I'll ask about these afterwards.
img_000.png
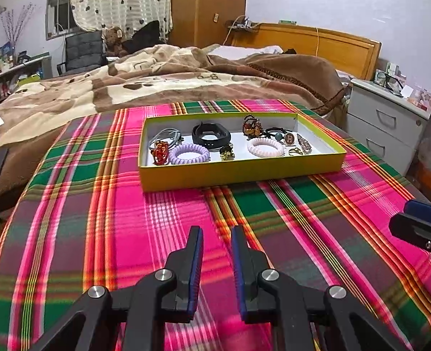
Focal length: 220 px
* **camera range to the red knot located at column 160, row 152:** 285 millimetres
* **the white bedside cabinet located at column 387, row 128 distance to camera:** 723 millimetres
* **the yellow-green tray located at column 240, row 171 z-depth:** 252 millimetres
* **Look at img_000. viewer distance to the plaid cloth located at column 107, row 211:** 211 millimetres
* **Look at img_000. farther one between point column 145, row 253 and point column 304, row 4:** Point column 304, row 4
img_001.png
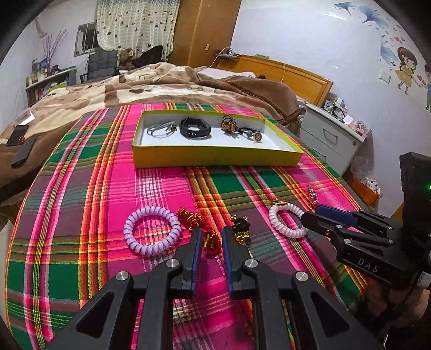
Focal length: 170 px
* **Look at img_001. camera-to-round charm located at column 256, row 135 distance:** 317 millimetres
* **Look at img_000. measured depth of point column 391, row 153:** 735 millimetres
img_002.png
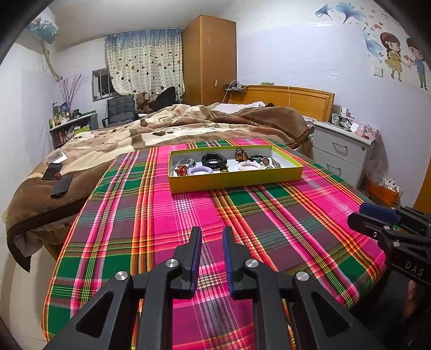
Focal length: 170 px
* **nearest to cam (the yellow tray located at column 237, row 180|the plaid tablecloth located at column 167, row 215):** The plaid tablecloth
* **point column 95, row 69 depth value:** 1589 millimetres
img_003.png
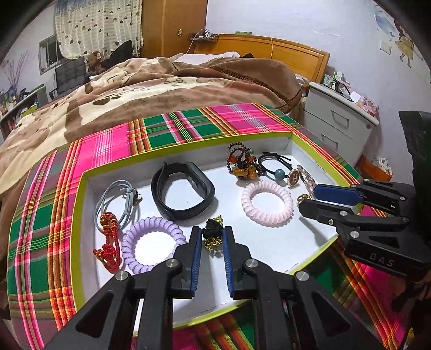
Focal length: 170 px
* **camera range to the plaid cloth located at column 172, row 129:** 254 millimetres
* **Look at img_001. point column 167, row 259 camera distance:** 128 millimetres
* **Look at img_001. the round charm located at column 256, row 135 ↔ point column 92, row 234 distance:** 319 millimetres
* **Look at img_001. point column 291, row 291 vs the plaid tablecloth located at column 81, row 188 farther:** The plaid tablecloth located at column 81, row 188
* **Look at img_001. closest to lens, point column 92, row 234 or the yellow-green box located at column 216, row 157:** Point column 92, row 234
